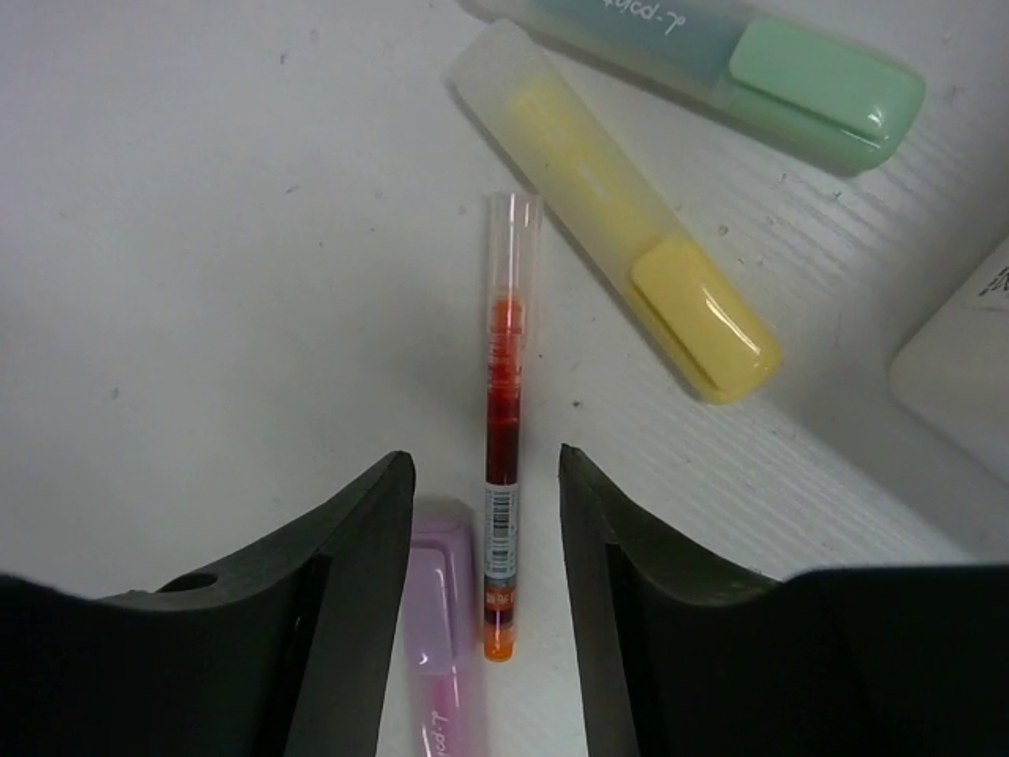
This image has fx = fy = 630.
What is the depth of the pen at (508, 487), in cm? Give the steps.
Actual size ≈ 14.1 cm
Opposite edges: (505, 660), (515, 193)
Size in the image = √((515 − 505)² + (660 − 193)²) = 467 px
Distance = focal length × actual size ÷ size in the image = 630 × 14.1 ÷ 467 = 19.0 cm
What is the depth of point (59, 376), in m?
0.223
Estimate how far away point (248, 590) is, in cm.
6.8
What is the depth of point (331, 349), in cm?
19.7
